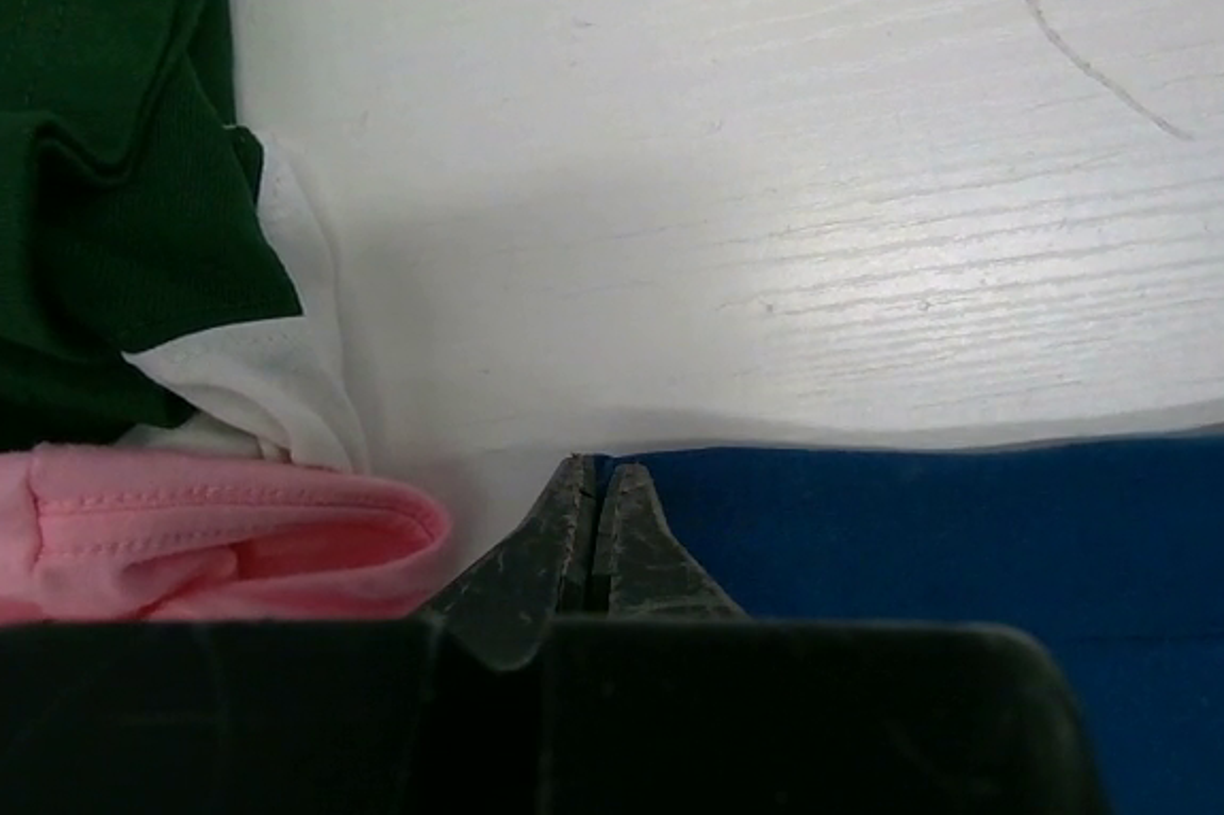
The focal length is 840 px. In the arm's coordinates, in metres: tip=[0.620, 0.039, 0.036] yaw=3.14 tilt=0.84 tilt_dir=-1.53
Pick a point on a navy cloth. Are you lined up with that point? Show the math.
Navy cloth: pixel (1169, 562)
Where the gripper would land, going straight down: (616, 470)
Error right in the image ≈ 0.104 m
Error up in the image ≈ -0.016 m
Image right, in the arm's axes = (cos(yaw), sin(yaw)) = (cos(3.14), sin(3.14)) = (-1.000, 0.002)
Image up, in the arm's axes = (-sin(yaw), cos(yaw)) = (-0.002, -1.000)
Move = error right * image right + error up * image up = 0.104 * (-1.000, 0.002) + (-0.016) * (-0.002, -1.000) = (-0.104, 0.016) m
Goal = tip + move = (0.620, 0.039) + (-0.104, 0.016) = (0.516, 0.055) m
Distance to move = sqrt((-0.104)^2 + 0.016^2) = 0.105 m
Lined up (within 0.02 m)? 0.105 >= 0.02, so no
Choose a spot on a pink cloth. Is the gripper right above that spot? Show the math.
Pink cloth: pixel (86, 530)
Where the gripper would land, going straight down: (616, 470)
Error right in the image ≈ -0.071 m
Error up in the image ≈ -0.001 m
Image right, in the arm's axes = (cos(yaw), sin(yaw)) = (cos(3.14), sin(3.14)) = (-1.000, 0.002)
Image up, in the arm's axes = (-sin(yaw), cos(yaw)) = (-0.002, -1.000)
Move = error right * image right + error up * image up = -0.071 * (-1.000, 0.002) + (-0.001) * (-0.002, -1.000) = (0.071, 0.001) m
Goal = tip + move = (0.620, 0.039) + (0.071, 0.001) = (0.691, 0.040) m
Distance to move = sqrt(0.071^2 + 0.001^2) = 0.071 m
Lined up (within 0.02 m)? 0.071 >= 0.02, so no
